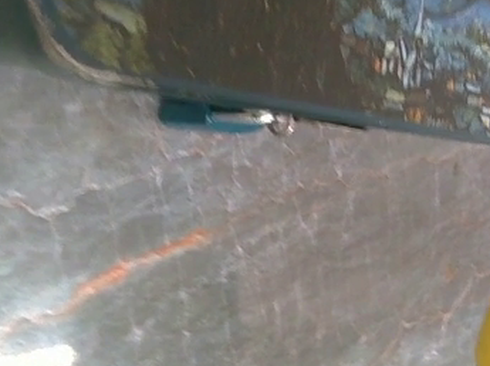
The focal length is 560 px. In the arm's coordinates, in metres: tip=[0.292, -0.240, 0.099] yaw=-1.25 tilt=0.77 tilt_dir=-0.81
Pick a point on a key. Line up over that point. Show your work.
Key: at (198, 115)
Going straight down, the gripper lands at: (20, 212)
Error right in the picture ~ 0.047 m
Error up in the picture ~ 0.024 m
Picture right, in the arm's axes = (cos(yaw), sin(yaw)) = (cos(-1.25), sin(-1.25)) = (0.315, -0.949)
Picture up, in the arm's axes = (-sin(yaw), cos(yaw)) = (0.949, 0.315)
Move = error right * picture right + error up * picture up = 0.047 * (0.315, -0.949) + 0.024 * (0.949, 0.315) = (0.038, -0.037) m
Goal = tip + move = (0.292, -0.240) + (0.038, -0.037) = (0.330, -0.277) m
Length of the move = sqrt(0.038**2 + (-0.037)**2) = 0.053 m
Lined up before moving (within 0.02 m)? 0.053 >= 0.02, so no
